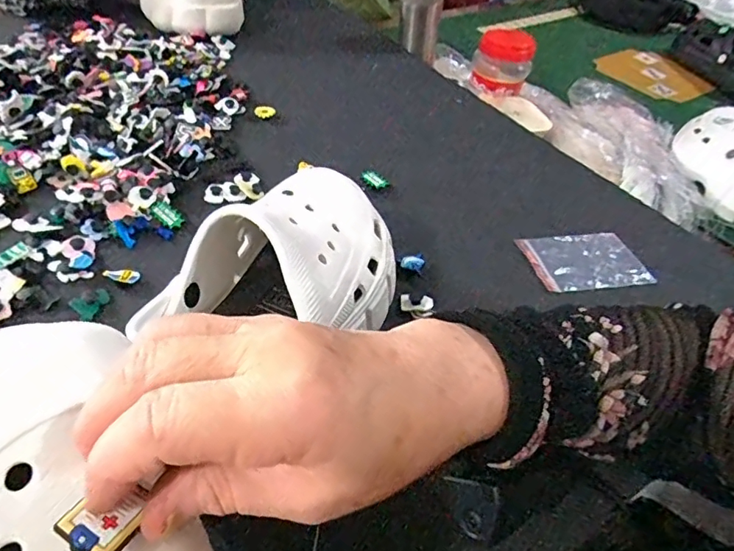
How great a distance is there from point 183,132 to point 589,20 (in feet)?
3.939

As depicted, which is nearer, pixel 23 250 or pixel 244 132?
pixel 23 250

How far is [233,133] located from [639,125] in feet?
2.362

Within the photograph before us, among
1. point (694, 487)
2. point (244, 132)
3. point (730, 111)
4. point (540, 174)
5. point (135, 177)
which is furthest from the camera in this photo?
point (730, 111)

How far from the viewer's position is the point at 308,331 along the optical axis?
0.158 meters

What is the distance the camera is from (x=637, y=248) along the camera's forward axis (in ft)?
2.110

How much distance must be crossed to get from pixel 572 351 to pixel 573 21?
1345 mm

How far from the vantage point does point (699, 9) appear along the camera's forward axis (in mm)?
1474

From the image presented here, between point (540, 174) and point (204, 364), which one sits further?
point (540, 174)

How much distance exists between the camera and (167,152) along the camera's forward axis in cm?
50.7

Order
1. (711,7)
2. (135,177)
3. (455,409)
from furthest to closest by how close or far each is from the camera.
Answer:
(711,7), (135,177), (455,409)

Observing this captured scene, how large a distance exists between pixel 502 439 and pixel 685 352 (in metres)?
0.105

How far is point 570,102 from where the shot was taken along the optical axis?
3.413 ft

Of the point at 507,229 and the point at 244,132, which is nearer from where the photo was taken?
the point at 244,132

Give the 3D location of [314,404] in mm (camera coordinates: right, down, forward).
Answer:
(-15, 36, 139)

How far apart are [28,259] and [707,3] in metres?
1.819

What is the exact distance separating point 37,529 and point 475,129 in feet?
2.164

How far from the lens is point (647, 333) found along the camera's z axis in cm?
27.6

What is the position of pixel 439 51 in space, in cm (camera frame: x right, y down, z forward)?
(13.4, -41.6, 94.1)

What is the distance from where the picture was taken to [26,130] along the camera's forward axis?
50.8 cm

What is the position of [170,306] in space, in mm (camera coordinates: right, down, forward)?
(-111, 17, 277)

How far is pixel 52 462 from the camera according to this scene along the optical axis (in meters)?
0.164

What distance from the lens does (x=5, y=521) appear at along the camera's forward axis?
0.152 meters
